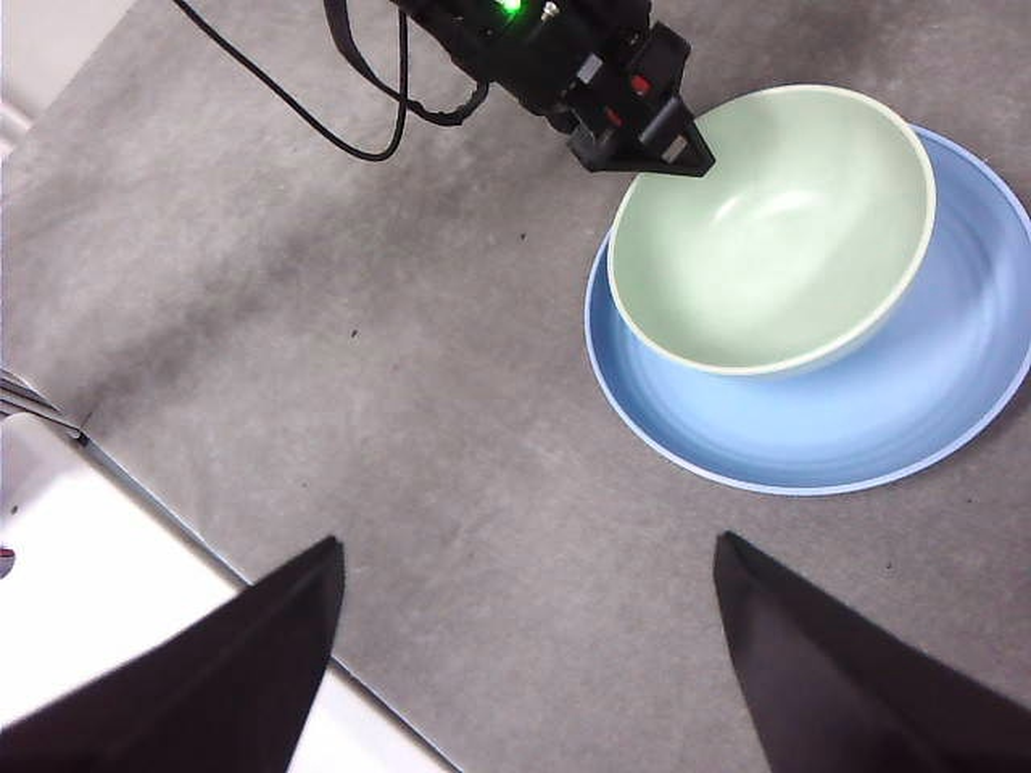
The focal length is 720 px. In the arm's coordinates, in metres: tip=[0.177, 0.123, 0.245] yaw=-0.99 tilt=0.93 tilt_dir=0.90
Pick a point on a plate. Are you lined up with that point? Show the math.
Plate: at (902, 405)
Where the gripper would land if it went straight down: (731, 691)
Offset right in the picture ≈ 0.091 m
Offset up in the picture ≈ 0.115 m
Picture right, in the arm's axes = (cos(yaw), sin(yaw)) = (cos(-0.99), sin(-0.99)) = (0.549, -0.836)
Picture up, in the arm's axes = (-sin(yaw), cos(yaw)) = (0.836, 0.549)
Move = offset right * picture right + offset up * picture up = 0.091 * (0.549, -0.836) + 0.115 * (0.836, 0.549) = (0.146, -0.013) m
Goal = tip + move = (0.177, 0.123) + (0.146, -0.013) = (0.323, 0.110) m
Length of the move = sqrt(0.146^2 + (-0.013)^2) = 0.147 m
Lined up (within 0.02 m)? 0.147 >= 0.02, so no
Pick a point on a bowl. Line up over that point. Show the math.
Bowl: at (774, 226)
Where the gripper would land if it went straight down: (731, 691)
Offset right in the picture ≈ 0.053 m
Offset up in the picture ≈ 0.212 m
Picture right, in the arm's axes = (cos(yaw), sin(yaw)) = (cos(-0.99), sin(-0.99)) = (0.549, -0.836)
Picture up, in the arm's axes = (-sin(yaw), cos(yaw)) = (0.836, 0.549)
Move = offset right * picture right + offset up * picture up = 0.053 * (0.549, -0.836) + 0.212 * (0.836, 0.549) = (0.206, 0.072) m
Goal = tip + move = (0.177, 0.123) + (0.206, 0.072) = (0.383, 0.195) m
Length of the move = sqrt(0.206^2 + 0.072^2) = 0.218 m
Lined up before moving (within 0.02 m)? 0.218 >= 0.02, so no
